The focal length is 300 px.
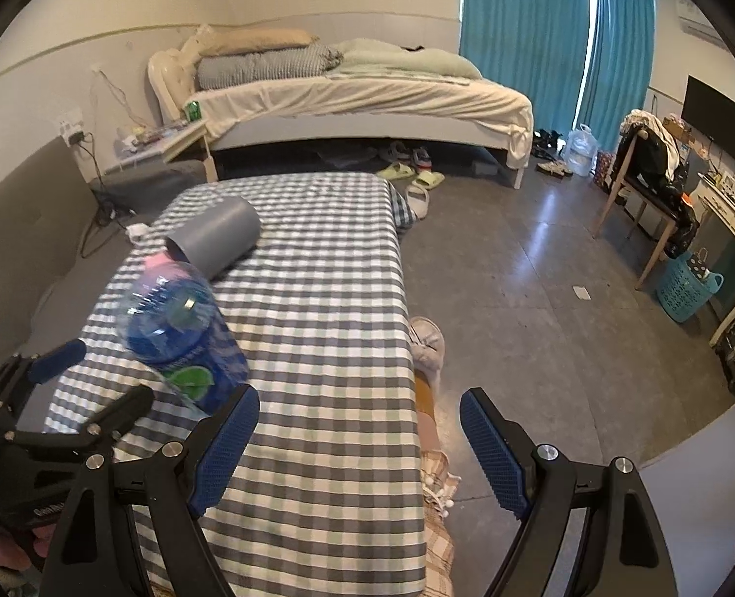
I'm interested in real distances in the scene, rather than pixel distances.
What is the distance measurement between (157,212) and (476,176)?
173.9cm

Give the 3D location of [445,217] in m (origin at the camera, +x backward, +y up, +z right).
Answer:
(-1.358, 0.386, 0.368)

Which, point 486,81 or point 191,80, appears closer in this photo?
point 191,80

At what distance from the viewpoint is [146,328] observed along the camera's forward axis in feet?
0.45

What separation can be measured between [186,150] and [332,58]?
41.09 inches

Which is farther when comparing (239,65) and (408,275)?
(239,65)

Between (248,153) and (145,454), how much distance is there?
2081 mm

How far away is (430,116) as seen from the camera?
135.0 cm

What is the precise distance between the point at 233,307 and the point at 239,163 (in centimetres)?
191.7

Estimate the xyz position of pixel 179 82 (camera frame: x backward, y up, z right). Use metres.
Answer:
(-1.155, 1.286, -1.084)

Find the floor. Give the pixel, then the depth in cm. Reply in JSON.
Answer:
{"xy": [531, 272], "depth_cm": 110.9}

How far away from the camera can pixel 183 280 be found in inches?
6.33

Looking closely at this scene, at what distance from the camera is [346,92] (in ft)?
4.21

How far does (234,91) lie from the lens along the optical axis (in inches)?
48.56

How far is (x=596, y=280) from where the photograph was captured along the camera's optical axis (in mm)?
1099

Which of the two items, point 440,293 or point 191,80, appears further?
point 191,80

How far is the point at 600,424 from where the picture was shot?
0.66 m

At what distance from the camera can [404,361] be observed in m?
0.25

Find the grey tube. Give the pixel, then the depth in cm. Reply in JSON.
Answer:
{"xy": [216, 238], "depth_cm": 28.7}
